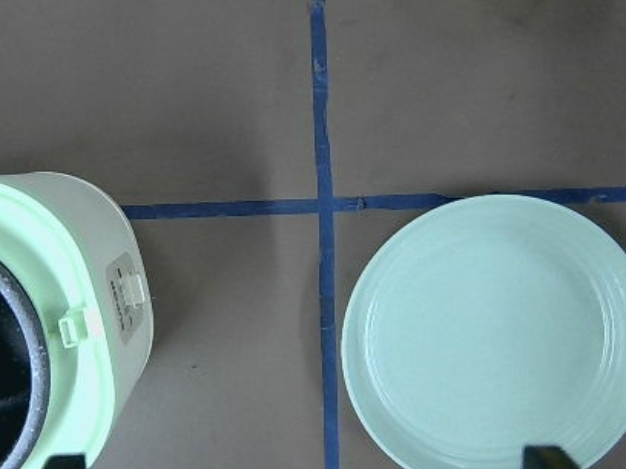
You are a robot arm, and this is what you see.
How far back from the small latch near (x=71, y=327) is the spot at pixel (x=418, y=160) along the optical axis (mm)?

169 mm

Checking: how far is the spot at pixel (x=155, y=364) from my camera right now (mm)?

498 mm

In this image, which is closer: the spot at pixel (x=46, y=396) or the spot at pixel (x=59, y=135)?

the spot at pixel (x=46, y=396)

